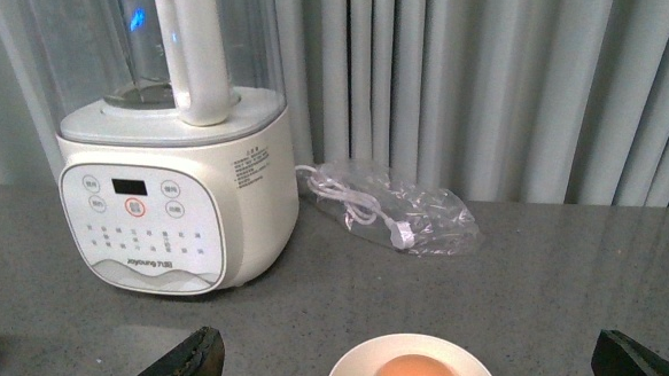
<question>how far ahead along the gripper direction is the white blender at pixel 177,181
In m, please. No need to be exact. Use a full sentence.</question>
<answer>Ignoring sideways offset, the white blender at pixel 177,181 is ahead of the fingertips along the approach axis by 0.27 meters.</answer>
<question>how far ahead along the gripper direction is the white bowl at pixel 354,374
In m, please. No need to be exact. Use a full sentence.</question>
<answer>Ignoring sideways offset, the white bowl at pixel 354,374 is ahead of the fingertips along the approach axis by 0.17 meters.</answer>
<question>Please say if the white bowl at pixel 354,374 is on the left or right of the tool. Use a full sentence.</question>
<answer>To line up with the white bowl at pixel 354,374, the gripper must shift left.</answer>
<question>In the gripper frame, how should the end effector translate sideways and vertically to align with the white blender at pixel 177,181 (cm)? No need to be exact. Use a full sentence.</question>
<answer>The in-plane displacement from the gripper axis to the white blender at pixel 177,181 amounts to 16 centimeters left and 8 centimeters down.</answer>
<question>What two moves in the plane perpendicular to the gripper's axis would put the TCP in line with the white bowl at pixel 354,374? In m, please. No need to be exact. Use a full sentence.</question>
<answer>The alignment correction needed for the white bowl at pixel 354,374 in the gripper frame is 0.02 meters left and 0.18 meters down.</answer>
